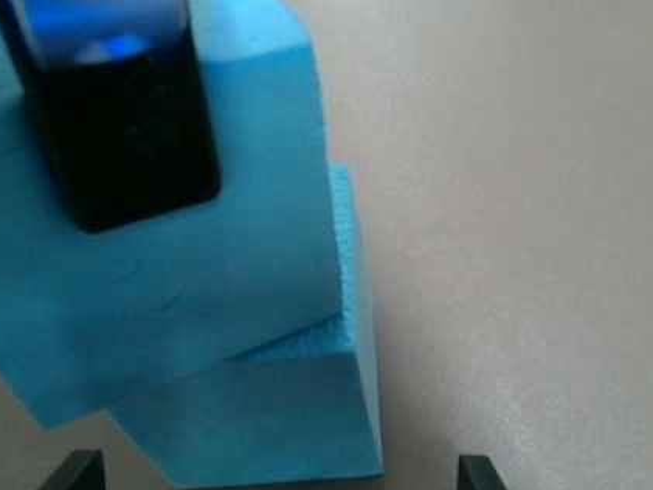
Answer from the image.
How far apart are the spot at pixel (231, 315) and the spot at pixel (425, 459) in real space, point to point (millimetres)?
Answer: 83 mm
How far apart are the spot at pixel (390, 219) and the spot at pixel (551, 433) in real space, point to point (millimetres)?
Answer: 97 mm
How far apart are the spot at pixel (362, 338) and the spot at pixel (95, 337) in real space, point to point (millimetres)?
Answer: 61 mm
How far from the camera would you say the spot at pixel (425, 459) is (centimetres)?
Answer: 16.8 cm
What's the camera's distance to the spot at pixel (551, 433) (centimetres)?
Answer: 16.8 cm
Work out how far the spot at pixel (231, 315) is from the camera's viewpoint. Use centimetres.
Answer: 11.8 cm
